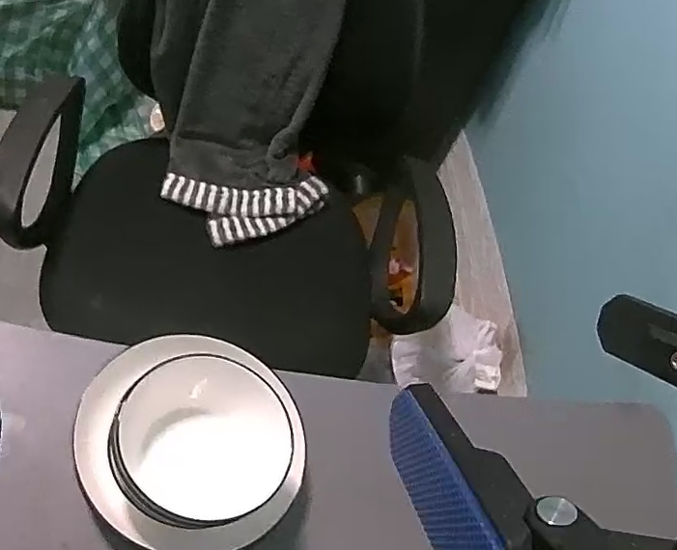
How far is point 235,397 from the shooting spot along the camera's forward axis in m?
0.363

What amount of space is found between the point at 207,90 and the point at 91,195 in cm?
23.5

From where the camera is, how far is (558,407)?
1.995ft

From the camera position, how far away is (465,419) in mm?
559

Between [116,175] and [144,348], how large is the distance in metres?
0.498

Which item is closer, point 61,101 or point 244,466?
point 244,466

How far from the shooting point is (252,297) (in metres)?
0.812

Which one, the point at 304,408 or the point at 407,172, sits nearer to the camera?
the point at 304,408

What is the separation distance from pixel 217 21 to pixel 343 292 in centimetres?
42.8

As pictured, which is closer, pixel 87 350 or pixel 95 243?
pixel 87 350

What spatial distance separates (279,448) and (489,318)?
829mm

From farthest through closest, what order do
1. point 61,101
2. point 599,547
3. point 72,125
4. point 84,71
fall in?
1. point 84,71
2. point 72,125
3. point 61,101
4. point 599,547

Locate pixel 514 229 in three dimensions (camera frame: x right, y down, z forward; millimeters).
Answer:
(334, -80, 1080)

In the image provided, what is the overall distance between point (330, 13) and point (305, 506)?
0.639 m

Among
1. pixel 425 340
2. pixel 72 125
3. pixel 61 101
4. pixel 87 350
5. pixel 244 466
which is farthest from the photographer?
pixel 425 340

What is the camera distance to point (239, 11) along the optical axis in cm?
76.2

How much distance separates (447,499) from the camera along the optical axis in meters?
0.104

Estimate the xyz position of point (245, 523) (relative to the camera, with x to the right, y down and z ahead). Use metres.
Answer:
(-0.057, 0.174, 0.384)

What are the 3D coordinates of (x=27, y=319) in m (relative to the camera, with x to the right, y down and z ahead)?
(-0.652, 0.105, 1.131)

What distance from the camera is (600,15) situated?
842 millimetres

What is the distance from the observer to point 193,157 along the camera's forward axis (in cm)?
87.9

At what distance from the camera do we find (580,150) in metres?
0.900

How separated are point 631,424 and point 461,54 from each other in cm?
77.8
